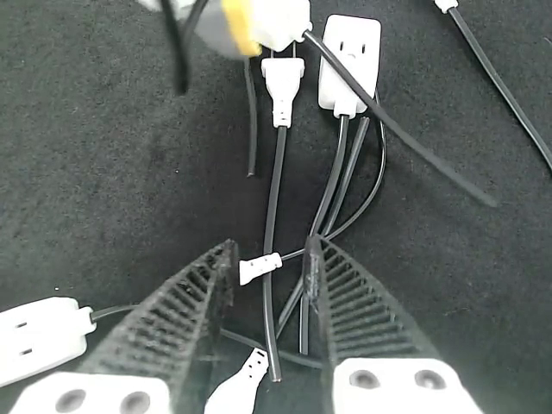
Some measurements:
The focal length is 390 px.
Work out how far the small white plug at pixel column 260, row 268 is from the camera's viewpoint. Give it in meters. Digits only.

0.187

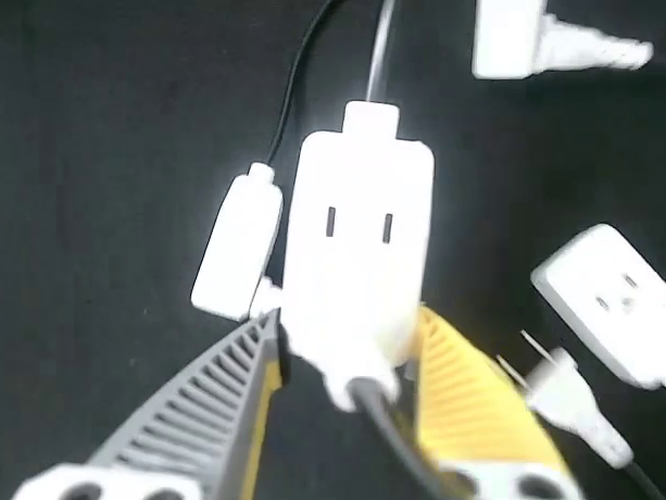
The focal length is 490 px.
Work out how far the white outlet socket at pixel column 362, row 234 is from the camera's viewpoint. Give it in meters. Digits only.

0.116

